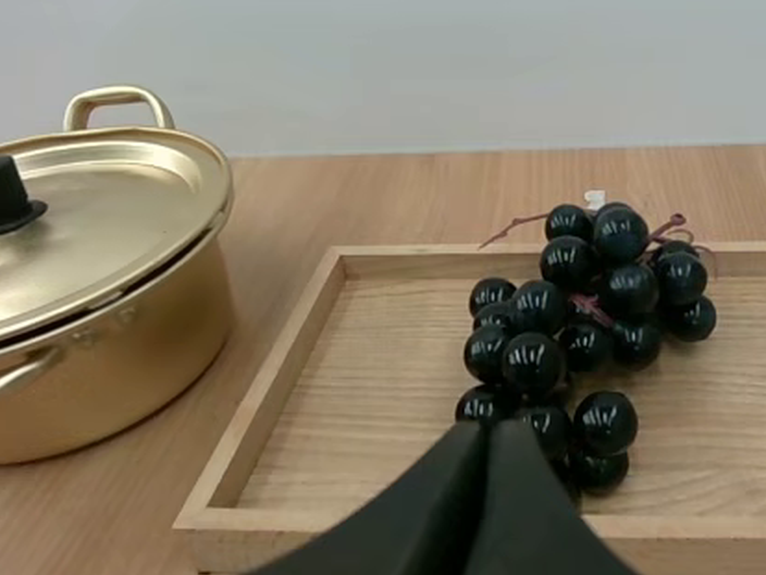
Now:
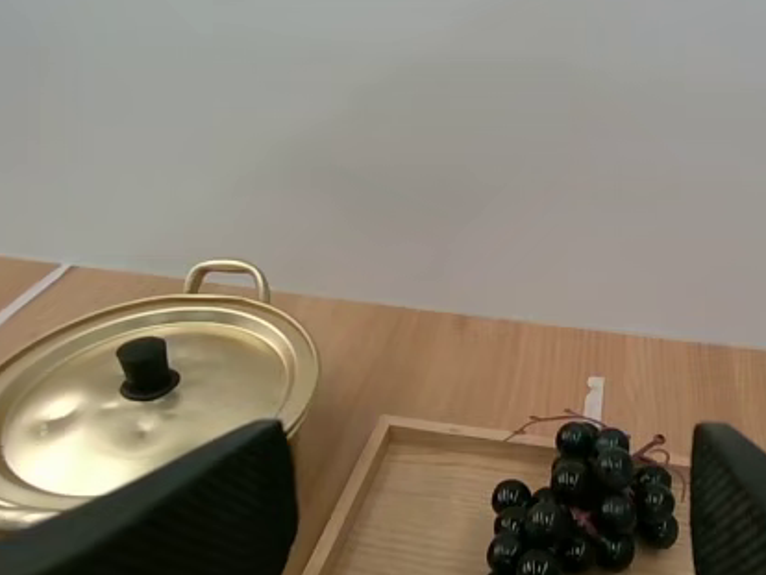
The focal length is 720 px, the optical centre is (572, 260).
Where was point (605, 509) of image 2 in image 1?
[615, 285]
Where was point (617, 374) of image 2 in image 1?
[618, 185]
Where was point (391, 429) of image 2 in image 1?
[343, 260]
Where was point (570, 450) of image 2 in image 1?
[564, 233]
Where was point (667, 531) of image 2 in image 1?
[701, 317]
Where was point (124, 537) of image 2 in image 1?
on the gripper
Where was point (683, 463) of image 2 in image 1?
[713, 248]
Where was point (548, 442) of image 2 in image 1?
[539, 244]
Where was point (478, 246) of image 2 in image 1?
[432, 59]
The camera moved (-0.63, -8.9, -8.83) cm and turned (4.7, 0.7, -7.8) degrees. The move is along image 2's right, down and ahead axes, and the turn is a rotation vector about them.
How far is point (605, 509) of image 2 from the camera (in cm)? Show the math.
In image 1: (615, 285)
Lens distortion: small
Without the rotation = (615, 285) rotated by (-4.7, -0.7, 7.8) degrees = (599, 349)
Disparity in y = 349 - 509 = -160 px
Pixels from centre = 349 - 260 = 89 px
Depth = (focal length * move down - pixels from centre * move ahead) / disparity = (720 * (-8.9) - 89 * (-8.83)) / (-160) = (-6408 - (-785.87)) / (-160) = -5622.13 / (-160) = 35.1 cm
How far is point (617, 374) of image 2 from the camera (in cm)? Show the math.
In image 1: (618, 185)
Lens distortion: small
Without the rotation = (618, 185) rotated by (-4.7, -0.7, 7.8) degrees = (615, 250)
Disparity in y = 250 - 374 = -124 px
Pixels from centre = 250 - 260 = -10 px
Depth = (focal length * move down - pixels from centre * move ahead) / disparity = (720 * (-8.9) - (-10) * (-8.83)) / (-124) = (-6408 - 88.3) / (-124) = -6496.3 / (-124) = 52.4 cm
